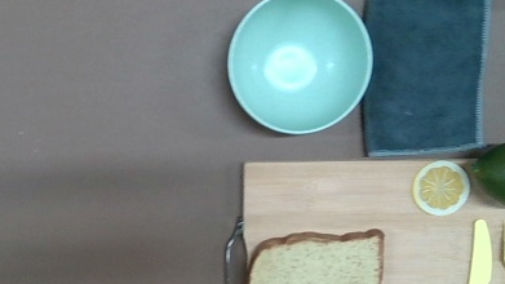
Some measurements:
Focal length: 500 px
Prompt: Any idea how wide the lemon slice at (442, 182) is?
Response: 5.8 cm.

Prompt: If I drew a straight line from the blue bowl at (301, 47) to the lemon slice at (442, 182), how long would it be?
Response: 20.5 cm.

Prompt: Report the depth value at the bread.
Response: 52.8 cm.

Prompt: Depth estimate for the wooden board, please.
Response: 53.1 cm.

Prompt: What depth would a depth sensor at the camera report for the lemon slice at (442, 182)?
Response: 51.9 cm.

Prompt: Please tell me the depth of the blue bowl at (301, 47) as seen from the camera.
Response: 50.1 cm.

